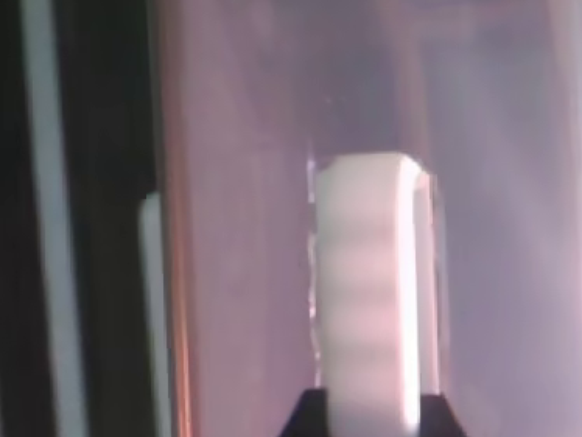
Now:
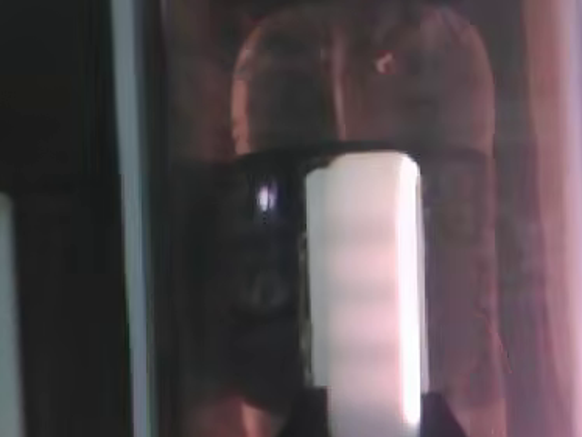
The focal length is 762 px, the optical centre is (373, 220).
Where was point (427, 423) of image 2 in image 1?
on the gripper
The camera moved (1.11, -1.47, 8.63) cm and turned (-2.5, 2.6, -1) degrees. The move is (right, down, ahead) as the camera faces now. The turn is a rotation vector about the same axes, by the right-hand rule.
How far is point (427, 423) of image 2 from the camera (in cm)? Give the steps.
Same point in image 1: it moves with the camera, so can't triangulate
Depth by eye ≈ 10.3 cm
